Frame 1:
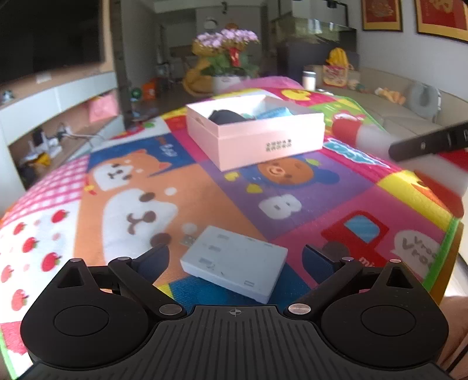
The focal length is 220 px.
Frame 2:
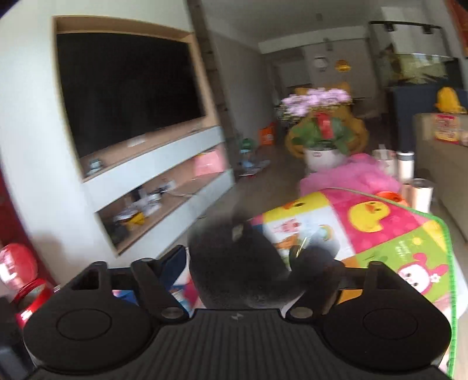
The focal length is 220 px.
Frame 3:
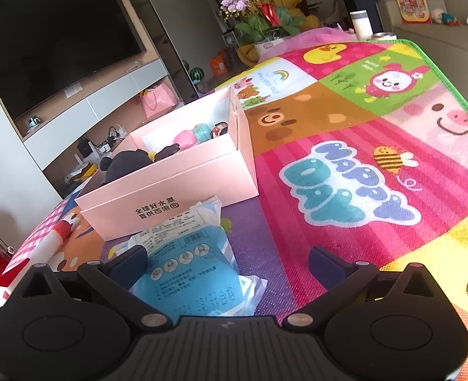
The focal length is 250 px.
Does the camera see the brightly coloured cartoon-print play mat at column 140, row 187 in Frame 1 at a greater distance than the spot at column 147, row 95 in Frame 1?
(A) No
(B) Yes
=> (A)
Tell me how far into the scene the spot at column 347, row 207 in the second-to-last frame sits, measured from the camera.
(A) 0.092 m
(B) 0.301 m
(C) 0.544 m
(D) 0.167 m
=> (C)
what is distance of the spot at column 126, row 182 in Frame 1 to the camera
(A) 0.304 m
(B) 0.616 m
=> (A)
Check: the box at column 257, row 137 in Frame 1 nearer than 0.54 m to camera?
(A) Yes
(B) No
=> (A)
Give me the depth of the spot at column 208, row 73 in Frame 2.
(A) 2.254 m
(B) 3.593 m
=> (A)
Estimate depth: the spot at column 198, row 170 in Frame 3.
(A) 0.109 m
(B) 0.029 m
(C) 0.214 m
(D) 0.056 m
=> (C)
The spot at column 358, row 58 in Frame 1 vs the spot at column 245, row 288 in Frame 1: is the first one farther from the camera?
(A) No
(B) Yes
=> (B)
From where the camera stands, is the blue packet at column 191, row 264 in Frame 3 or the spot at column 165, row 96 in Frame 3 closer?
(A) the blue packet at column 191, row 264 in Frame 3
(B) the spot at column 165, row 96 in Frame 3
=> (A)
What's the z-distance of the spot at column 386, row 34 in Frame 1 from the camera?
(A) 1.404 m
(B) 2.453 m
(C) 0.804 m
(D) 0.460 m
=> (A)
